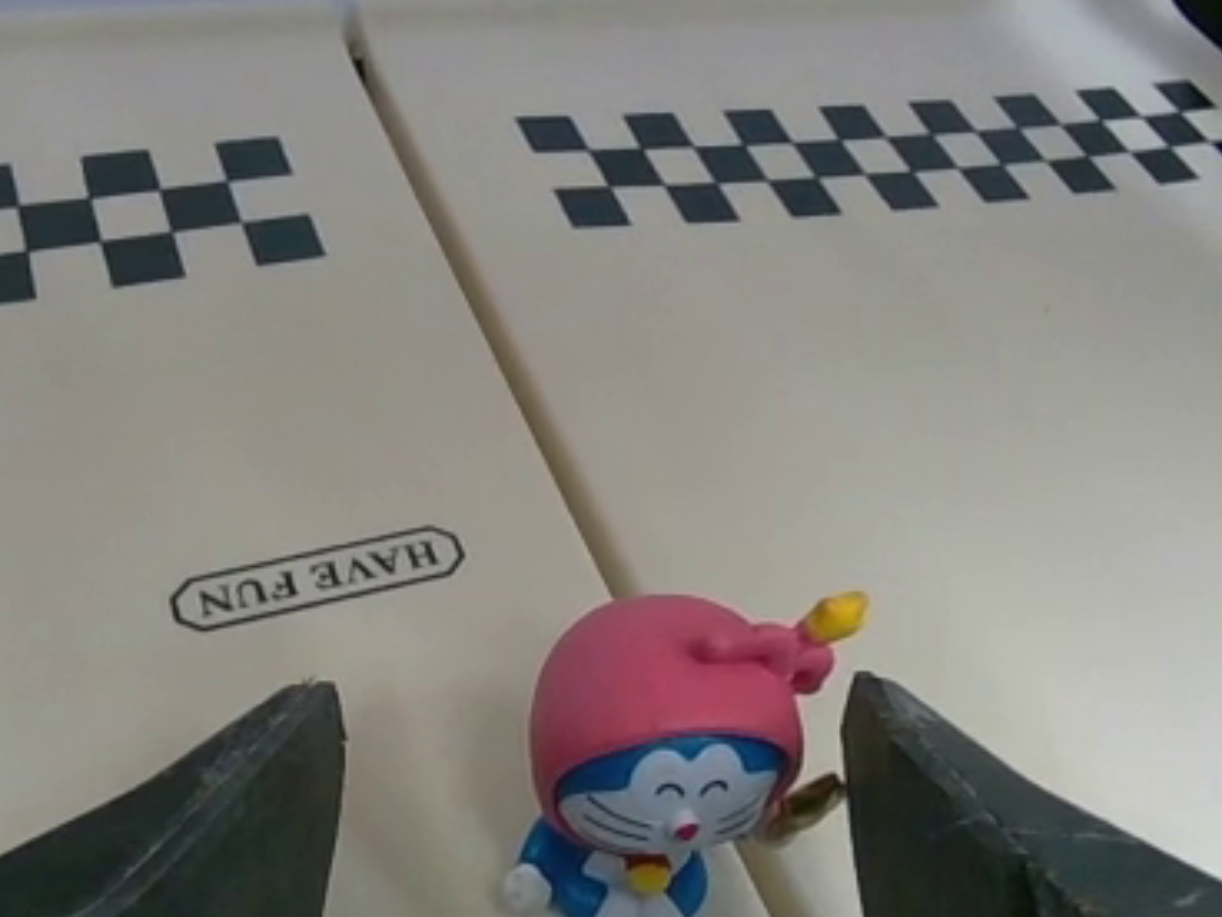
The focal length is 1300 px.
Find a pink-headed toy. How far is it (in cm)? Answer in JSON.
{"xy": [669, 735], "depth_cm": 12.8}
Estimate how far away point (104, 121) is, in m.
0.246
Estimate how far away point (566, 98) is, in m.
0.278
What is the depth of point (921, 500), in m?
0.218
